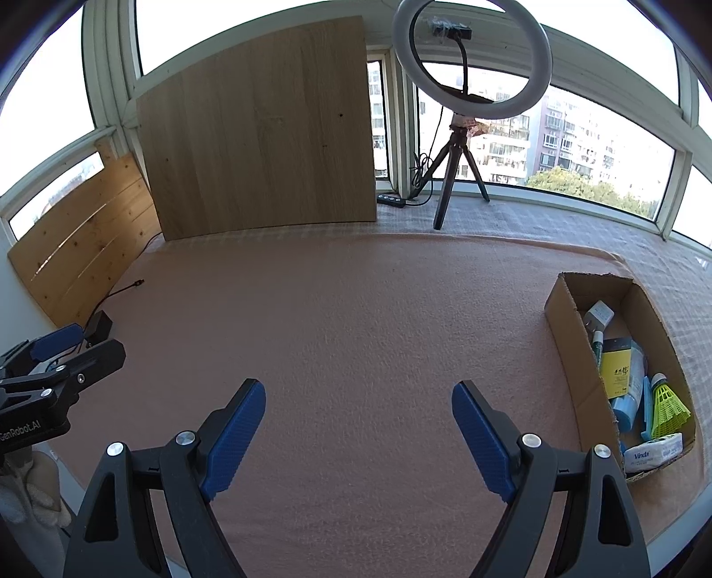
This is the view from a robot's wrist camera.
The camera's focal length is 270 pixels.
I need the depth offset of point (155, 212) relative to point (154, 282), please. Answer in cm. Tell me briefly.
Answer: by 14.2 centimetres
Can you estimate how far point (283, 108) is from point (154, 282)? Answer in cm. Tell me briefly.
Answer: It comes to 42.8 centimetres.
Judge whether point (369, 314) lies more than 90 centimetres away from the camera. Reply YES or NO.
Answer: NO
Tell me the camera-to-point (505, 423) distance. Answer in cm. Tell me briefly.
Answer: I'd say 7.5 centimetres.
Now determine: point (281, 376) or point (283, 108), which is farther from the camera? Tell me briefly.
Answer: Point (283, 108), by depth.
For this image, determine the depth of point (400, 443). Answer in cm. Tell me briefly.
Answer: I'd say 23.1 centimetres.
